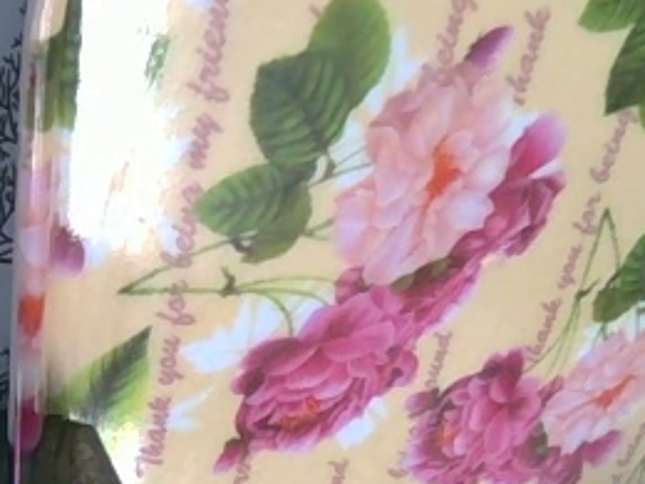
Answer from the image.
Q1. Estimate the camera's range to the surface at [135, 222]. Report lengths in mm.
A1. Approximately 134 millimetres.

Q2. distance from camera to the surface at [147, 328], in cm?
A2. Approximately 14.4 centimetres.

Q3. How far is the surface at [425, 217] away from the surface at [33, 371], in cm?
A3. Approximately 6.2 centimetres.

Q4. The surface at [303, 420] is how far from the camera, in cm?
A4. Approximately 17.4 centimetres.

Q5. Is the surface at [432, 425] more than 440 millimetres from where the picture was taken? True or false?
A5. False.

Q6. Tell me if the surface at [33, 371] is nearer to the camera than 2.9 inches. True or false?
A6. False.

